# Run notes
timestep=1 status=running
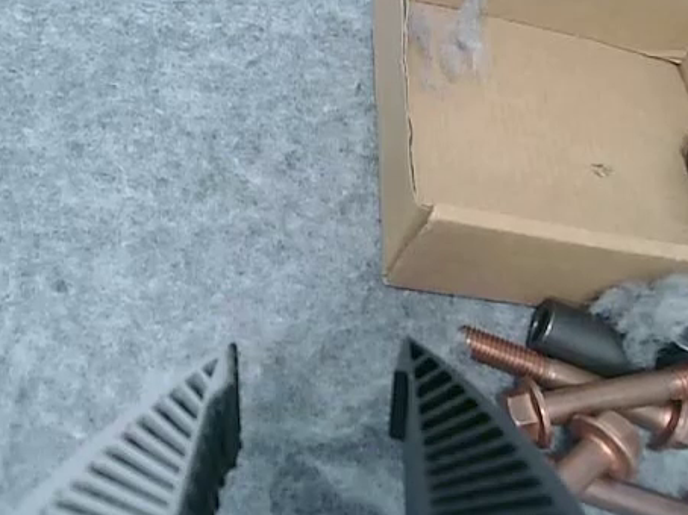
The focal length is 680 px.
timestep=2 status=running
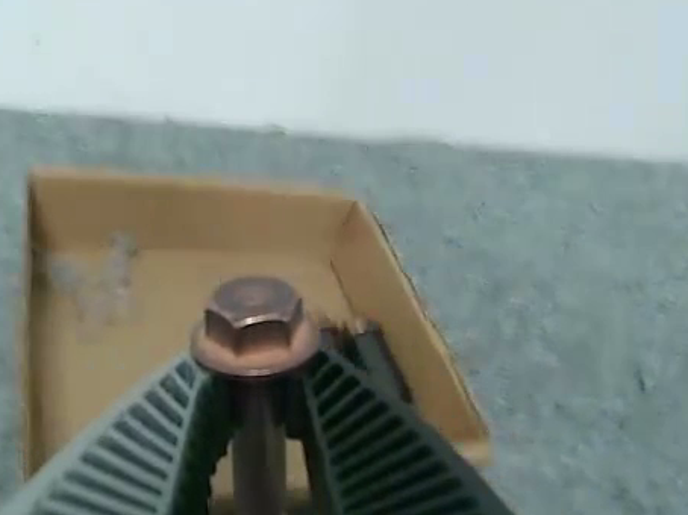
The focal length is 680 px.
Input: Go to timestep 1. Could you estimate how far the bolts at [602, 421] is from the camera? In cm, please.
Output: 18.2 centimetres
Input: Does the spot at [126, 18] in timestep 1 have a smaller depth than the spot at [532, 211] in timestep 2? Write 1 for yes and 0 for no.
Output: 1
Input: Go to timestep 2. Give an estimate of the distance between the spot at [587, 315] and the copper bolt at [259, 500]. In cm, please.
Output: 25.8 centimetres
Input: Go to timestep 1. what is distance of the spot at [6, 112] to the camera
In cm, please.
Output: 22.2 centimetres
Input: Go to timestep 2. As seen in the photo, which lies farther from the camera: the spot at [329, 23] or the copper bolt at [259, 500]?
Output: the spot at [329, 23]
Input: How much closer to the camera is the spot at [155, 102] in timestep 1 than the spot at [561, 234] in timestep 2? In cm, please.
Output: 16.1 centimetres
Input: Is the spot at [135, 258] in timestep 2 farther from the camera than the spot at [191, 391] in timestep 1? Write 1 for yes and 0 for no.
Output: 1
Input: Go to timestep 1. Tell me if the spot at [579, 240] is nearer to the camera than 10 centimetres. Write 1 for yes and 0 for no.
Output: 0
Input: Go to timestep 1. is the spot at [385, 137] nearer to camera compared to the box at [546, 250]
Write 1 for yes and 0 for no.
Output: 0
